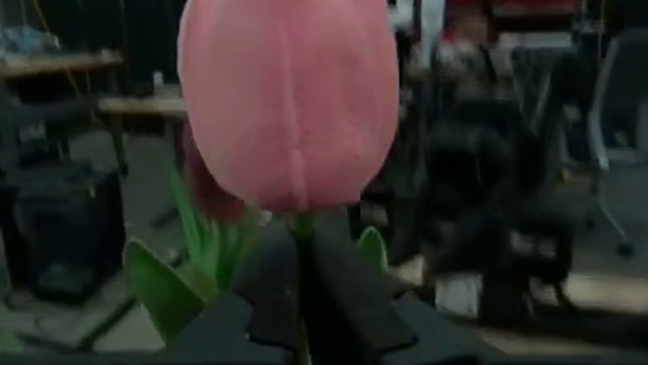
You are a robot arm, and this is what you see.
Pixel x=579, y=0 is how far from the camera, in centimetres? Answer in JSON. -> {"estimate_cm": 367.0}
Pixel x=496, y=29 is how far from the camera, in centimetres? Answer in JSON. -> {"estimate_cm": 353.7}
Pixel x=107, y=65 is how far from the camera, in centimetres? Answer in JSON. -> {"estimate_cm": 352.3}
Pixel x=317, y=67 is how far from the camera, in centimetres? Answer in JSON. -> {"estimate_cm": 8.7}
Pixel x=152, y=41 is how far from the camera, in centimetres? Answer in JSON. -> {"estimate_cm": 408.7}
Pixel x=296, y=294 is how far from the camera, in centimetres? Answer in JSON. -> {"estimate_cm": 7.5}
